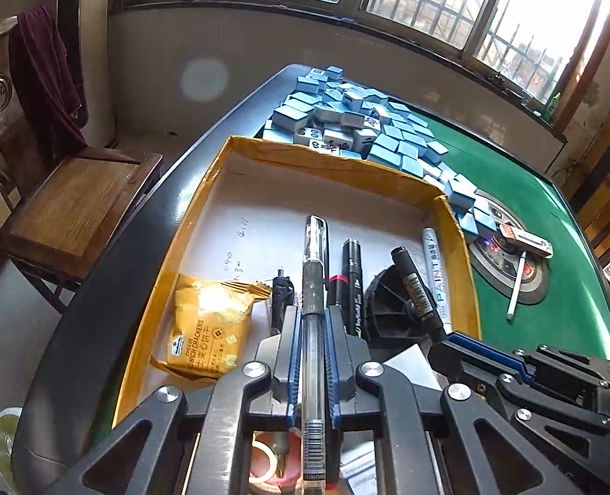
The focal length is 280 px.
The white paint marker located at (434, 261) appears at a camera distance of 9.5 inches.
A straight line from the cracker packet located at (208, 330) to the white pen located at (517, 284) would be 14.3 inches long.
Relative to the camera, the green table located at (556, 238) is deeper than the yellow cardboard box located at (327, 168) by 6.6 inches.
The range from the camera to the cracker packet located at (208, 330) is 6.1 inches.
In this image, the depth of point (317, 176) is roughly 10.4 inches.
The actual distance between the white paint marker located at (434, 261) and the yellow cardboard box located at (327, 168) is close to 5.2 inches.
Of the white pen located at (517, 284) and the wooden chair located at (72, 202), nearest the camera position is the white pen.
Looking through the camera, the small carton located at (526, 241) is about 13.4 inches away.
